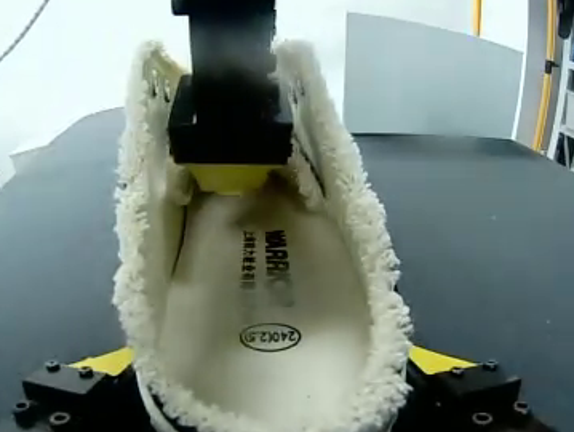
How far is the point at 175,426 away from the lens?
58mm

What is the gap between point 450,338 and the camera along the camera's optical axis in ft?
0.392

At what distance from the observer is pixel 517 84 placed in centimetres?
38.3

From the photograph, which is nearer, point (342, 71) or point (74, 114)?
point (342, 71)

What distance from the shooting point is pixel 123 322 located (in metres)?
0.063

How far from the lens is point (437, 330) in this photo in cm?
12.4

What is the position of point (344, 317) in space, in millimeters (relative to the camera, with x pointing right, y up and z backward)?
(17, -29, -94)

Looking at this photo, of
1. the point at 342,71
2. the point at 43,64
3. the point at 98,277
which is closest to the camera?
the point at 98,277

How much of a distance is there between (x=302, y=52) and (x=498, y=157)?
0.332 metres

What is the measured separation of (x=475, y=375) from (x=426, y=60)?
37.4 cm

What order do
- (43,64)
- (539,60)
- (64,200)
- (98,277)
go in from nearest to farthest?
(98,277), (64,200), (43,64), (539,60)

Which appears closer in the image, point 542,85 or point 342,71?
point 342,71

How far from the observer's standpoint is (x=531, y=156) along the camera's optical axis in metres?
0.360

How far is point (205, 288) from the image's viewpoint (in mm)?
109

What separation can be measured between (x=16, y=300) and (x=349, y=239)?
16.3 cm

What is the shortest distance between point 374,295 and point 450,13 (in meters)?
1.863

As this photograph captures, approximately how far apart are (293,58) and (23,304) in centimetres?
16.7

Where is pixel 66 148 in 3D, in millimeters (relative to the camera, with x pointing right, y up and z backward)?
(-289, 93, -369)

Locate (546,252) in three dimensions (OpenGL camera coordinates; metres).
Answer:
(0.171, -0.021, -0.172)

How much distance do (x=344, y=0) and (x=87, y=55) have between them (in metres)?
1.150

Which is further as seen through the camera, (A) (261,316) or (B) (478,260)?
(B) (478,260)

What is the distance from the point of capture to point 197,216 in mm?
145

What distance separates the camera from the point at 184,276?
114 mm
